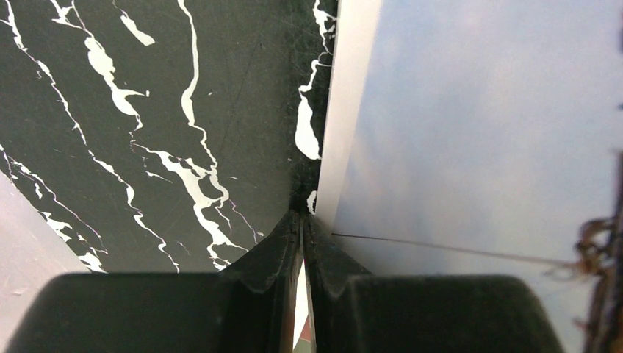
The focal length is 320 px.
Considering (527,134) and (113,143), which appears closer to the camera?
(527,134)

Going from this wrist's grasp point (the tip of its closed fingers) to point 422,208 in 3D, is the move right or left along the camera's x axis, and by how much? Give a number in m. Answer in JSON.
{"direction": "right", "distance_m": 0.051}

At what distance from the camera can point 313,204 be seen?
144 mm

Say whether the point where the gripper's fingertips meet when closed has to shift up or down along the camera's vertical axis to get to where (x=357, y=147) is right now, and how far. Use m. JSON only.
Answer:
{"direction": "up", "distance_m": 0.030}

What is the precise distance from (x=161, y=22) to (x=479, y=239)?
0.482 feet

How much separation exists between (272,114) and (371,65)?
1.51 inches

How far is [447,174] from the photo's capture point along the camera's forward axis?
0.12m

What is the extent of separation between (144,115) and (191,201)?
1.80 inches

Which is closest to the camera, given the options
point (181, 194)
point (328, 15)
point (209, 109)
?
point (328, 15)

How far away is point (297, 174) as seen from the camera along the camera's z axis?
0.432 ft

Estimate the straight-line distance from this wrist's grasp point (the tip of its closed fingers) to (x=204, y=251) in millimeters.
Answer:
65

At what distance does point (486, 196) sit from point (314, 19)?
0.303 feet

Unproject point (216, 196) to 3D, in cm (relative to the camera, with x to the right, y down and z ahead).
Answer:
(-4.1, 0.8, 14.6)

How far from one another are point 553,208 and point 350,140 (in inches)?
3.37

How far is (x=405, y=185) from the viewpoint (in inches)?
4.93

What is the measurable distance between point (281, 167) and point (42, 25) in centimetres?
9.2

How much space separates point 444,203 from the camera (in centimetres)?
12.8

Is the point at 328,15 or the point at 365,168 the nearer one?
the point at 328,15

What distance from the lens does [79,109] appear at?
0.12 meters

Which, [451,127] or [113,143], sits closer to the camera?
[451,127]

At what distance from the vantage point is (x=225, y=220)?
0.16 metres

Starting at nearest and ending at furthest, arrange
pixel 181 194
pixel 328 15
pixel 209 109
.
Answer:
pixel 328 15, pixel 209 109, pixel 181 194

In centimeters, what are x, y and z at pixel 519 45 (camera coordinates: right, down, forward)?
(6.1, -3.8, 9.0)

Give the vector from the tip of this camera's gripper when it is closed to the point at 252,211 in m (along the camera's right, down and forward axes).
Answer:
(-0.023, -0.003, 0.000)

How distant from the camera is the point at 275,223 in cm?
15.4

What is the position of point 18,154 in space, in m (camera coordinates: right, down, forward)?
(-0.130, -0.012, 0.141)

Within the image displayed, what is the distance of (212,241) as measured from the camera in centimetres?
17.0
